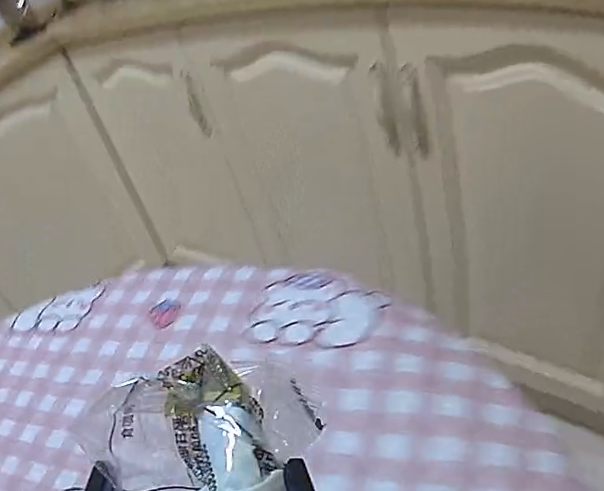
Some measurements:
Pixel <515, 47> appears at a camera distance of 0.620 m.
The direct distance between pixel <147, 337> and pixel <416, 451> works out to 0.189 m.
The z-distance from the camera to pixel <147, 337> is 0.347 m.
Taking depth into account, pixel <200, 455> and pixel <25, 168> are 1.224 m apart.
